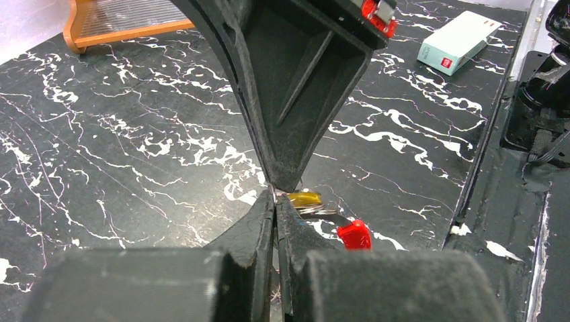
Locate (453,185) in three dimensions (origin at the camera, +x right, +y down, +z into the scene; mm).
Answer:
(183, 23, 304)

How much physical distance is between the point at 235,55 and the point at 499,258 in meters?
0.289

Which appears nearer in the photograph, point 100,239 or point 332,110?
point 332,110

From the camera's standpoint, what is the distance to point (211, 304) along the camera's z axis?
32mm

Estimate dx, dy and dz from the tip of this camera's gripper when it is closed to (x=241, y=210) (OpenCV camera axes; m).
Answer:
(-0.037, 0.030, 0.151)

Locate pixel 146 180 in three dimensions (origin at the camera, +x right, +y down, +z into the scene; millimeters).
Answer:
(-151, 19, 328)

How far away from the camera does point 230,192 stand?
0.314m

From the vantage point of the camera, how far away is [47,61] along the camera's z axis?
48.2 centimetres

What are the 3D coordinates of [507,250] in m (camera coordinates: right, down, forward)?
(0.209, 0.080, 0.264)

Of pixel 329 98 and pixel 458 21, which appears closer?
pixel 329 98

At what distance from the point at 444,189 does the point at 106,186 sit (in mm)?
370

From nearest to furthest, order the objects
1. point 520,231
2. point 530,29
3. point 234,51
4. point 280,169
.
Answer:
point 234,51
point 280,169
point 520,231
point 530,29

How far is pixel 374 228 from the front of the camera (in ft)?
0.923

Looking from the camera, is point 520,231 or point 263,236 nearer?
point 263,236

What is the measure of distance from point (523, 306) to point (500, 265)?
0.033 metres

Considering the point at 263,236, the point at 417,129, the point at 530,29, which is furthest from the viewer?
the point at 530,29

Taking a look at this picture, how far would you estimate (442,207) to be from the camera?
0.950ft

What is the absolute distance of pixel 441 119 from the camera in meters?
0.358

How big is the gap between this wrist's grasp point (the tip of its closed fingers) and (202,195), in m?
0.183

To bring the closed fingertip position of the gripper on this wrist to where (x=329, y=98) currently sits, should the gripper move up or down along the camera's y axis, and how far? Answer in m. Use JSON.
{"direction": "up", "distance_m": 0.050}

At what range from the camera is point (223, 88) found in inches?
16.32

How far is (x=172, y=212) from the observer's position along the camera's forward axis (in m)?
0.303

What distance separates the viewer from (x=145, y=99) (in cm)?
41.0

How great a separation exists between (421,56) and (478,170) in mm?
196

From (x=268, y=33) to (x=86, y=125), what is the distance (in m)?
0.365

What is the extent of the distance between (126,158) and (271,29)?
0.960 ft

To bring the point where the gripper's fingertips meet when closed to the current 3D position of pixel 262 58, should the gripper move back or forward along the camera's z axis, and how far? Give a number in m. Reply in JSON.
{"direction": "back", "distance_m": 0.021}
